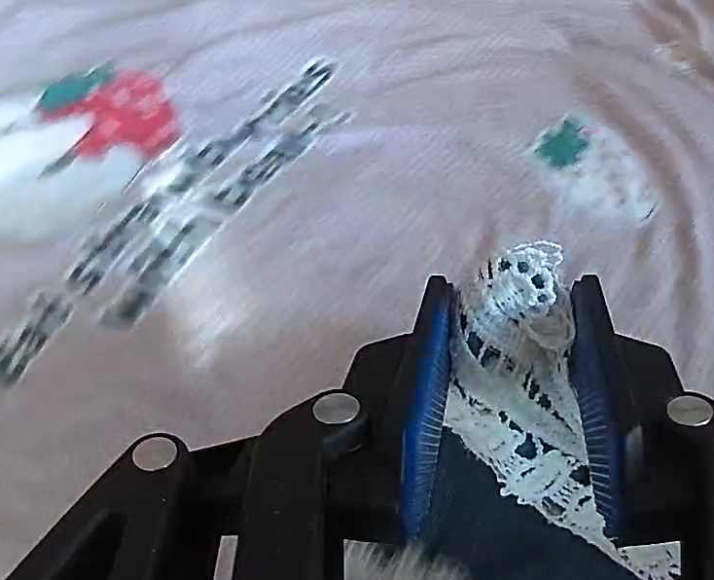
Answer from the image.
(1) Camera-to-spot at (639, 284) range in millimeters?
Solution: 258 mm
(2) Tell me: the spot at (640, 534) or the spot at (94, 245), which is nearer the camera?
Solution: The spot at (640, 534)
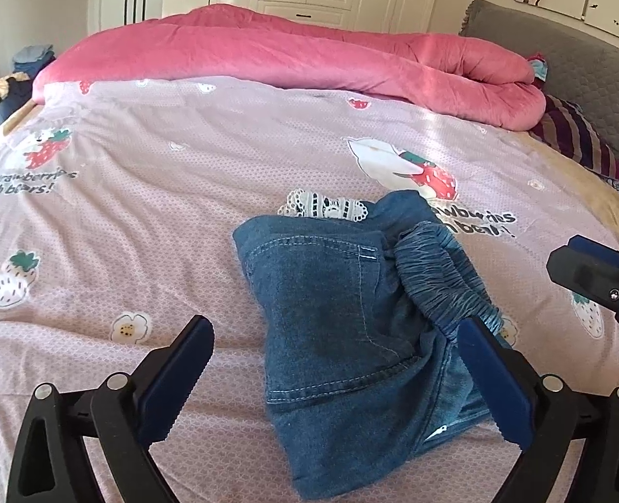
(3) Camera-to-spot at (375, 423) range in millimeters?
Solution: 123 mm
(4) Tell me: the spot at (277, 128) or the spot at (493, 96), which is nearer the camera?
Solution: The spot at (277, 128)
